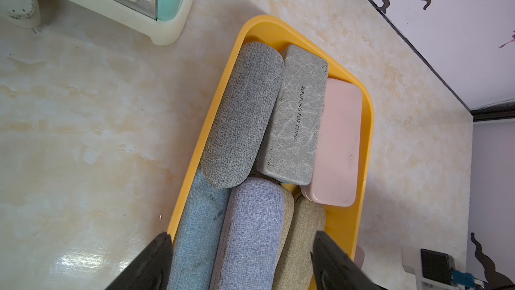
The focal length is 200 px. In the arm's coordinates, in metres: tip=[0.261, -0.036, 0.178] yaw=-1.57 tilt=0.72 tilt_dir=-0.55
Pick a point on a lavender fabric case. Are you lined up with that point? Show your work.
Lavender fabric case: at (248, 245)
Spot straight below the gripper: (188, 199)
Error right in the picture ≈ 0.050 m
Error up in the picture ≈ -0.038 m
Picture right, in the arm's axes = (cos(yaw), sin(yaw)) = (cos(-1.57), sin(-1.57)) = (0.001, -1.000)
Picture up, in the arm's axes = (-sin(yaw), cos(yaw)) = (1.000, 0.001)
Move = error right * picture right + error up * picture up = 0.050 * (0.001, -1.000) + (-0.038) * (1.000, 0.001) = (-0.038, -0.050) m
New position = tip + move = (0.261, -0.036) + (-0.038, -0.050) = (0.223, -0.086) m
Length of the move = sqrt((-0.038)^2 + (-0.050)^2) = 0.063 m
Lined up (within 0.02 m)? 0.063 >= 0.02, so no
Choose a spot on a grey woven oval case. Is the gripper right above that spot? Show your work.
Grey woven oval case: at (241, 114)
Spot straight below the gripper: (188, 199)
Error right in the picture ≈ 0.045 m
Error up in the picture ≈ 0.083 m
Picture right, in the arm's axes = (cos(yaw), sin(yaw)) = (cos(-1.57), sin(-1.57)) = (0.001, -1.000)
Picture up, in the arm's axes = (-sin(yaw), cos(yaw)) = (1.000, 0.001)
Move = error right * picture right + error up * picture up = 0.045 * (0.001, -1.000) + 0.083 * (1.000, 0.001) = (0.083, -0.045) m
New position = tip + move = (0.261, -0.036) + (0.083, -0.045) = (0.344, -0.081) m
Length of the move = sqrt(0.083^2 + (-0.045)^2) = 0.094 m
Lined up (within 0.02 m)? 0.094 >= 0.02, so no
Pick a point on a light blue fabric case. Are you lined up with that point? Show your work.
Light blue fabric case: at (197, 245)
Spot straight below the gripper: (188, 199)
Error right in the picture ≈ 0.011 m
Error up in the picture ≈ -0.046 m
Picture right, in the arm's axes = (cos(yaw), sin(yaw)) = (cos(-1.57), sin(-1.57)) = (0.001, -1.000)
Picture up, in the arm's axes = (-sin(yaw), cos(yaw)) = (1.000, 0.001)
Move = error right * picture right + error up * picture up = 0.011 * (0.001, -1.000) + (-0.046) * (1.000, 0.001) = (-0.046, -0.011) m
New position = tip + move = (0.261, -0.036) + (-0.046, -0.011) = (0.215, -0.047) m
Length of the move = sqrt((-0.046)^2 + (-0.011)^2) = 0.047 m
Lined up (within 0.02 m)? 0.047 >= 0.02, so no
